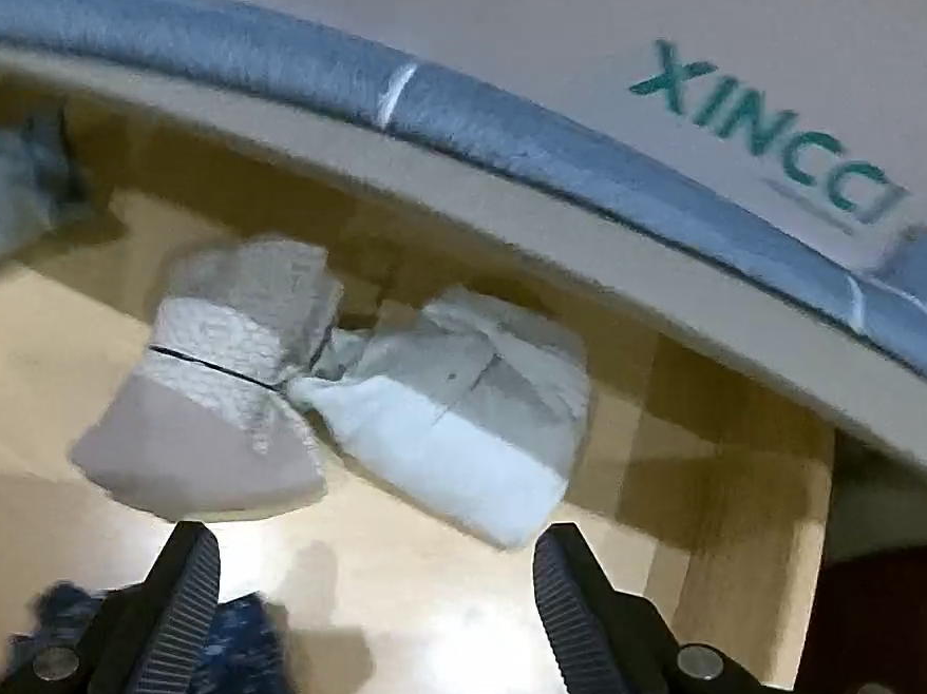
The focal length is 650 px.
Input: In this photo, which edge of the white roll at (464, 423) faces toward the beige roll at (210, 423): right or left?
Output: left
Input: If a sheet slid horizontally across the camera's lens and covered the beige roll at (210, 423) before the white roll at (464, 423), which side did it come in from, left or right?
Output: left
